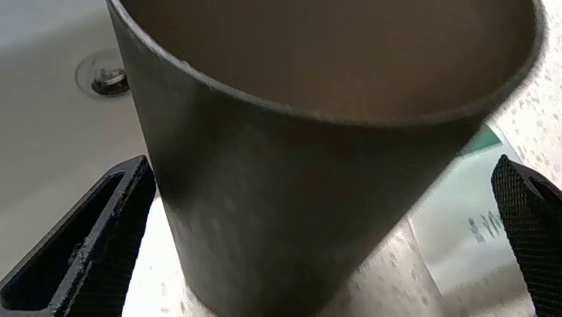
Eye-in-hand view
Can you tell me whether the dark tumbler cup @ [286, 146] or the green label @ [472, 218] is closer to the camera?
The dark tumbler cup.
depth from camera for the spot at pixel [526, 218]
Approx. 10.7 cm.
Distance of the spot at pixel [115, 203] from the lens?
Approx. 9.9 cm.
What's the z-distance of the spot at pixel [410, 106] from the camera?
Approx. 11.7 cm.
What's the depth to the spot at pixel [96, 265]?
Approx. 8.6 cm.
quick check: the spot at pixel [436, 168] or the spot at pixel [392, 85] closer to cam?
The spot at pixel [436, 168].
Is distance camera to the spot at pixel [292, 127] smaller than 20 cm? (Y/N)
Y.
